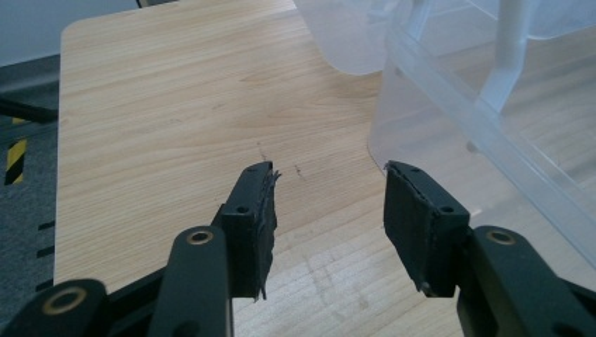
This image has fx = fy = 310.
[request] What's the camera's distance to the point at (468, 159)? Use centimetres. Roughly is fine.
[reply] It's 15 cm away.
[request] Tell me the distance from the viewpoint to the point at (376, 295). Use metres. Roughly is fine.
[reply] The depth is 0.18 m.
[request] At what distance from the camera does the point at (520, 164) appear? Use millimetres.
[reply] Somewhere near 113 mm.
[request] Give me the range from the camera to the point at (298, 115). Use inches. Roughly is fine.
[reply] It's about 10 in away.
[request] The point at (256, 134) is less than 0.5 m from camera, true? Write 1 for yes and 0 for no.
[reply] 1
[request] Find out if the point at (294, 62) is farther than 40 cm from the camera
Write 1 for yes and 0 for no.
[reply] 0
